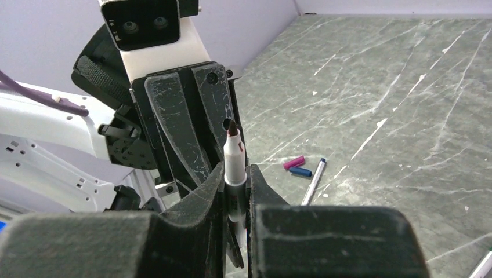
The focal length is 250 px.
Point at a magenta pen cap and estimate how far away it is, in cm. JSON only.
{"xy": [297, 161], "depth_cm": 47.5}
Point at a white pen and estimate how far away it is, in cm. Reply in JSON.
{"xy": [234, 152], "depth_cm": 10.5}
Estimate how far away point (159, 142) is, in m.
0.177
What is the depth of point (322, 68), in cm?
62.3
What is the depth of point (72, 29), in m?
0.576
